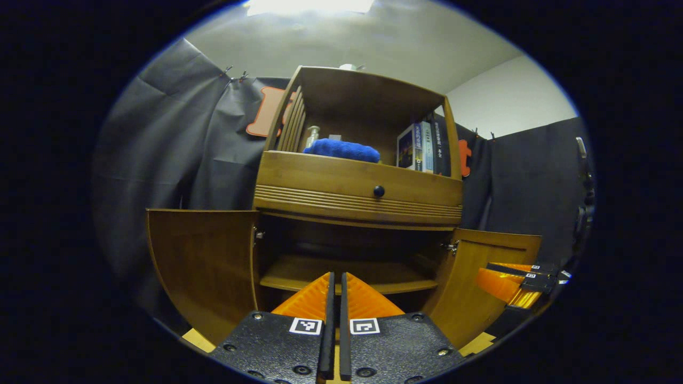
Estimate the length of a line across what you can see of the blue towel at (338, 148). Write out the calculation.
Physical size ≈ 16.5 cm
Opposite edges: (312, 145), (379, 154)
Apparent size = sqrt((379 - 312)^2 + (154 - 145)^2) = 68 px
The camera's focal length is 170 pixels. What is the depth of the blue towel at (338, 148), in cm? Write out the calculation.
Distance from the camera = focal length * physical size / apparent size = 170 * 16.5 / 68 = 41.2 cm
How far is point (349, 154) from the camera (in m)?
0.393
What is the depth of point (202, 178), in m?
0.533
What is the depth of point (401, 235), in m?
0.667
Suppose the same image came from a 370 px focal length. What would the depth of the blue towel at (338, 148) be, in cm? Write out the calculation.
Distance from the camera = focal length * physical size / apparent size = 370 * 16.5 / 68 = 89.8 cm
